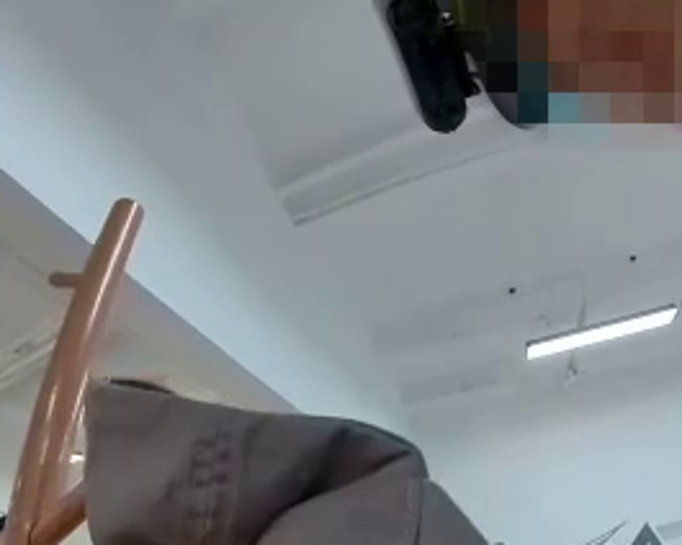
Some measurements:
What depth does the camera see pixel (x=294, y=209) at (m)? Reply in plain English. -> Pixel (x=294, y=209) lies at roughly 2.46 m from the camera.
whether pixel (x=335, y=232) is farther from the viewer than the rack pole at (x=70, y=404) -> yes
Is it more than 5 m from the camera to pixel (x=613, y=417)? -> no
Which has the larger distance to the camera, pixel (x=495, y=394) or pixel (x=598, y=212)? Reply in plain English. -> In this photo, of pixel (x=495, y=394) and pixel (x=598, y=212), the more distant one is pixel (x=495, y=394).
